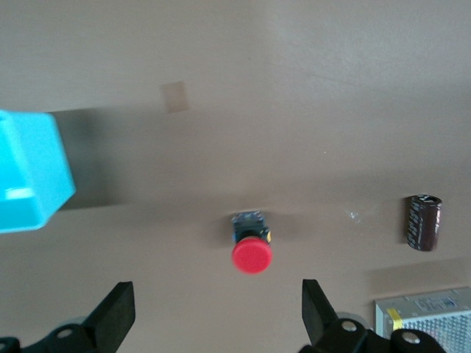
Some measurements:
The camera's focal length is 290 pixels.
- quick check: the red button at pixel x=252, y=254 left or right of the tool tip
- Right
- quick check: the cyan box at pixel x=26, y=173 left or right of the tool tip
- Left
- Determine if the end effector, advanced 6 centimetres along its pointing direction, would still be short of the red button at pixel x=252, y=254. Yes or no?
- Yes
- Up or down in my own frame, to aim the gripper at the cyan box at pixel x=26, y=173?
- Up
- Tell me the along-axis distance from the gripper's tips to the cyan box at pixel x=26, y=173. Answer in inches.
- 3.4 inches
